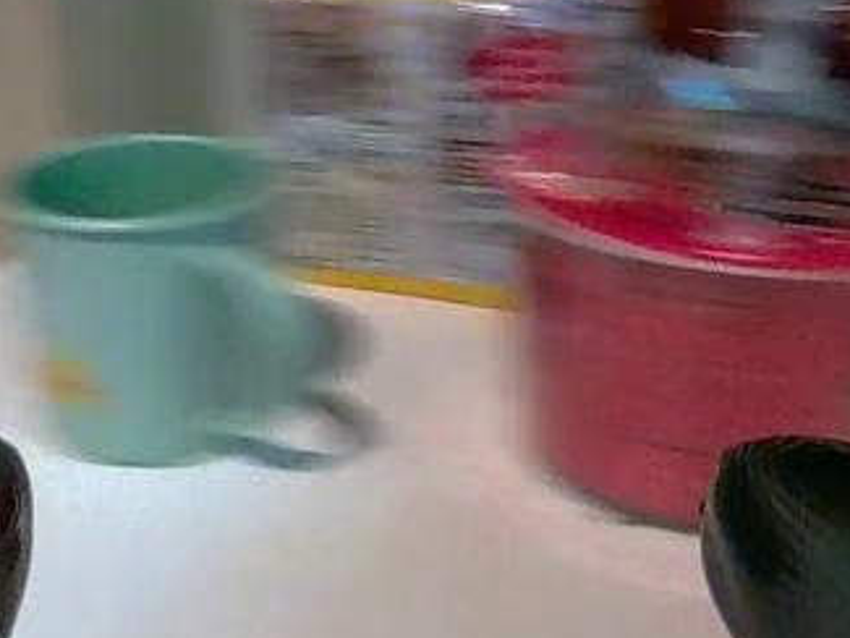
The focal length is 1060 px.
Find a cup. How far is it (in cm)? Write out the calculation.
Location: (176, 343)
Edges: (43, 341), (281, 279)
Apparent span = √((281 − 43)² + (341 − 279)²) = 246 px
Physical span ≈ 7.1 cm
Depth = focal length × physical span / apparent span = 1060 × 7.1 / 246 = 30.6 cm
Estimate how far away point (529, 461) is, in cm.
30.5
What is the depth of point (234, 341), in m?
0.301
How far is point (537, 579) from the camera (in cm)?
26.0
